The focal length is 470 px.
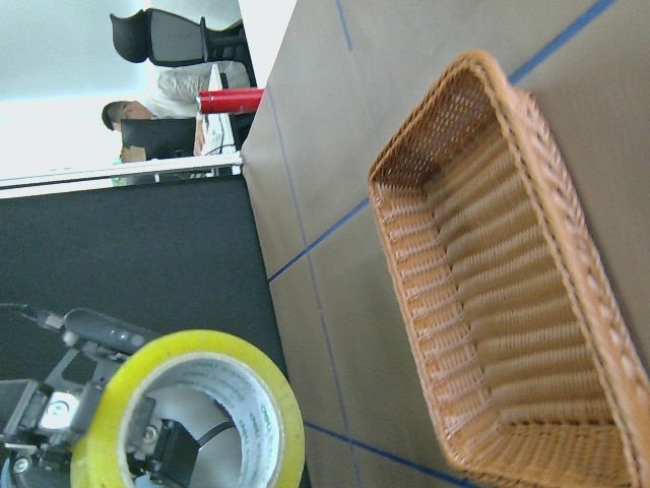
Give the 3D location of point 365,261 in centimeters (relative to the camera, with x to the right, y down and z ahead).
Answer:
(6.3, 3.1, 76.2)

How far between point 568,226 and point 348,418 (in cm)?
71.5

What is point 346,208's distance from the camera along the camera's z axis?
0.80 metres

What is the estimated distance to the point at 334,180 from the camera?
823 mm

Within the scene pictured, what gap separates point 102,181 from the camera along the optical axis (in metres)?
1.31

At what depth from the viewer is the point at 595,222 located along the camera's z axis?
36.3 centimetres

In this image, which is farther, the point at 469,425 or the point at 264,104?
the point at 264,104

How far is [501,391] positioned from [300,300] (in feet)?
2.29

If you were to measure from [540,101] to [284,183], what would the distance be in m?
0.76

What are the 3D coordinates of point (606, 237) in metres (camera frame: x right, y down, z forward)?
(0.213, -0.004, 0.356)

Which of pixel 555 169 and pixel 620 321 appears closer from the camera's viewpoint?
pixel 620 321

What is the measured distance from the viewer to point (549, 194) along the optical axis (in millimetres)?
330

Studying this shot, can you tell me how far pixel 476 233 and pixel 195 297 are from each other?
1.01m

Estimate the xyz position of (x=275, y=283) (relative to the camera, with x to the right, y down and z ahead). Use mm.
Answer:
(-143, 115, 1332)

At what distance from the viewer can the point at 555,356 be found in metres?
0.41

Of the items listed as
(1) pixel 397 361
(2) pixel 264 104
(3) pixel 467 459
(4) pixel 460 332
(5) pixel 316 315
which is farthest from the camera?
(2) pixel 264 104

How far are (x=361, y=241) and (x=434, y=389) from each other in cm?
30.9

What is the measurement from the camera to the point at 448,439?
49.8cm

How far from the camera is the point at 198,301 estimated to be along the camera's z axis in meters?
1.34

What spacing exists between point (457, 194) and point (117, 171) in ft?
3.50

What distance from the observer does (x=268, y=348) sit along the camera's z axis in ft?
4.47

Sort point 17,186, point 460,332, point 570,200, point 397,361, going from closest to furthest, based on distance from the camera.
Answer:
point 570,200
point 460,332
point 397,361
point 17,186

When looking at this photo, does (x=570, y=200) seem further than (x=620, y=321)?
Yes
